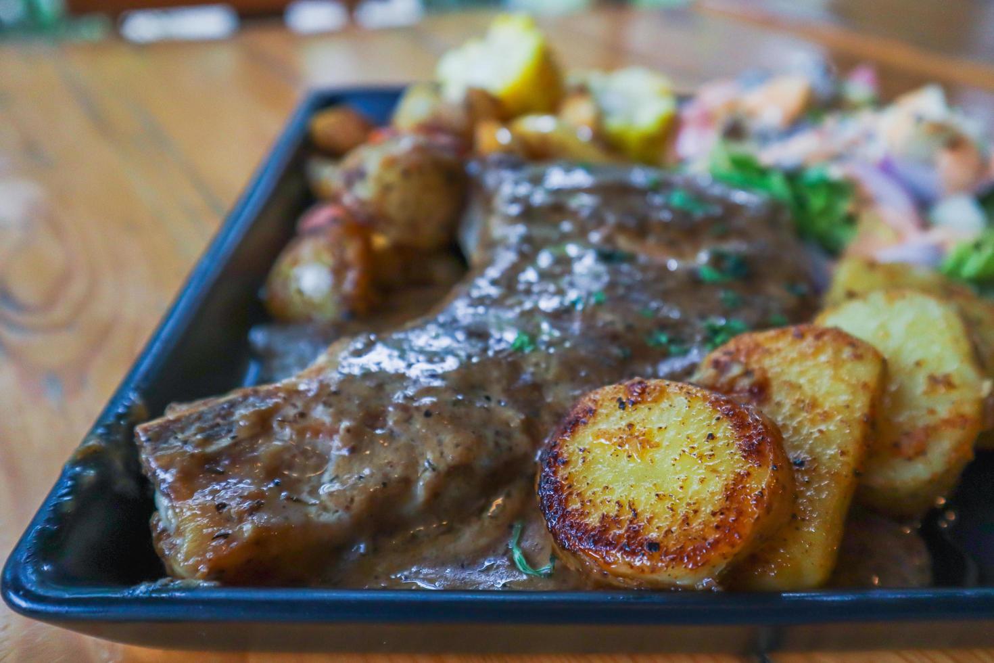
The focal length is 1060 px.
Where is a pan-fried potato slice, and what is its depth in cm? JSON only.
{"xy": [812, 432], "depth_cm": 21.8}
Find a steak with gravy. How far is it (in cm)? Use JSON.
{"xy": [469, 383], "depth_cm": 23.3}
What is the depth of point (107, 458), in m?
0.218
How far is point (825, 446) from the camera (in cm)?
21.5
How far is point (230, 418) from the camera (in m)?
0.223
